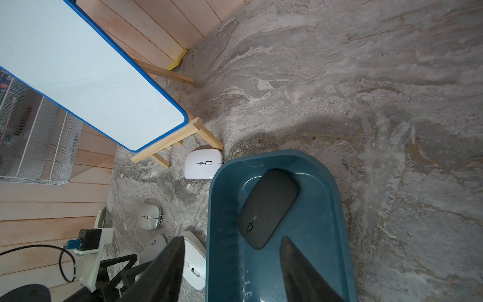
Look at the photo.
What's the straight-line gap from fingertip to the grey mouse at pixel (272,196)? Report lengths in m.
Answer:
approximately 0.157 m
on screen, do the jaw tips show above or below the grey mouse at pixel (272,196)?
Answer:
below
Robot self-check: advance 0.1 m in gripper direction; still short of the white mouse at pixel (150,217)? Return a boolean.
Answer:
true
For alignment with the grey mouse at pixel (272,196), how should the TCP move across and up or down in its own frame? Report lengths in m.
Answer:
right by 0.057 m, down by 0.077 m
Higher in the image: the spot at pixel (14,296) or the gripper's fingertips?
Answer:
the gripper's fingertips
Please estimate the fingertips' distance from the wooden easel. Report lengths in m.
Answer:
approximately 0.210 m
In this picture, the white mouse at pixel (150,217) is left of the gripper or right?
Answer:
left
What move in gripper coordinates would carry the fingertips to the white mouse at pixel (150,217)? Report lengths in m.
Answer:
left by 0.209 m, down by 0.248 m, forward by 0.246 m
